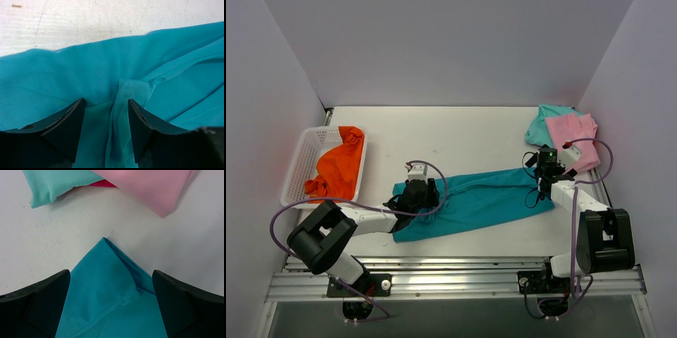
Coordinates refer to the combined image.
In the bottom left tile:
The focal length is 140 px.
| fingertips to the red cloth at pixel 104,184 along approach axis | 5.8 inches |
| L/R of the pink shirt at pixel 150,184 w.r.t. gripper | right |
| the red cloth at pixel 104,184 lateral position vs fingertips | left: 0.3 inches |
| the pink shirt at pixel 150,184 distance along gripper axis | 3.8 inches |
